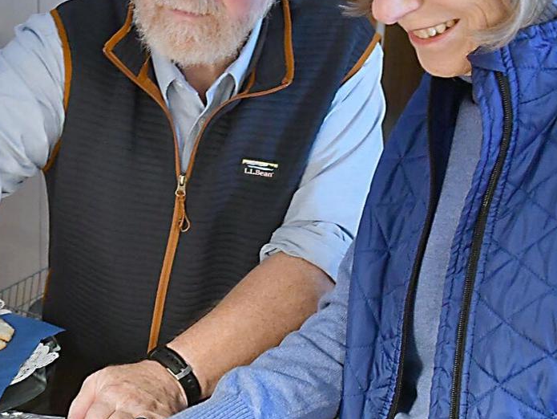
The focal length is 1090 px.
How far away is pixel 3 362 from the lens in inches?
58.1

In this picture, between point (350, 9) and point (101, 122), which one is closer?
point (350, 9)

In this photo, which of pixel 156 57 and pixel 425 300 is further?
pixel 156 57

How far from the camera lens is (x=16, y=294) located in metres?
2.88

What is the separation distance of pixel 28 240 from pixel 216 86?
137 cm

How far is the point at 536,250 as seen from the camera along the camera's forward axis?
97 centimetres

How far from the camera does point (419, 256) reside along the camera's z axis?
110 centimetres

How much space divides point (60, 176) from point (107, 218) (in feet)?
0.36

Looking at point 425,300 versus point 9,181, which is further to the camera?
point 9,181

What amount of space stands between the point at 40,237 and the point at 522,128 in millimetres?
2061

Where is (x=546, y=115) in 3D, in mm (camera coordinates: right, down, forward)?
(243, -85, 996)

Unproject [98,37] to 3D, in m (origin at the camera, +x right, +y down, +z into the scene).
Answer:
(-0.28, -0.27, 1.69)

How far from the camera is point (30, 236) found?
2.86 m

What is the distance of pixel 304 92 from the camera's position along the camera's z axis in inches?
65.8

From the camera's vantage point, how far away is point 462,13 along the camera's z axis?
3.39 feet

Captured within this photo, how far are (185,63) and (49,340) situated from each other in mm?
457

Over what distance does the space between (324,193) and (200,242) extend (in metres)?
0.20

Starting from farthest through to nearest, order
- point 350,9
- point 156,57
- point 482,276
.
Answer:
1. point 156,57
2. point 350,9
3. point 482,276

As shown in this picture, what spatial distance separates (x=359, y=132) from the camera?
170cm

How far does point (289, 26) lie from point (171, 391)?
649 millimetres

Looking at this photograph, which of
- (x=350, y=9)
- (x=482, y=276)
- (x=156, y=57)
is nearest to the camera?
(x=482, y=276)

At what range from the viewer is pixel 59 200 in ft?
5.61

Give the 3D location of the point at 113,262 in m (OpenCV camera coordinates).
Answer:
(-0.25, 0.08, 1.66)
